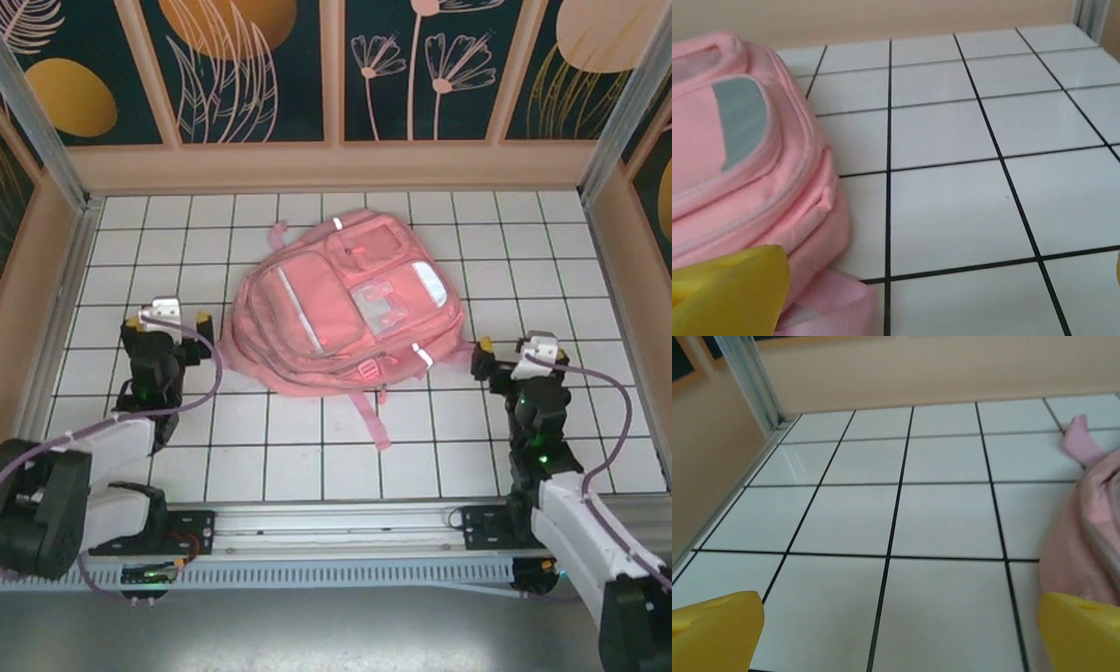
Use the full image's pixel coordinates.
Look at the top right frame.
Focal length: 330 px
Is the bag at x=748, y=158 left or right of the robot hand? Left.
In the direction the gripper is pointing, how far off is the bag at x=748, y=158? 9.9 centimetres.
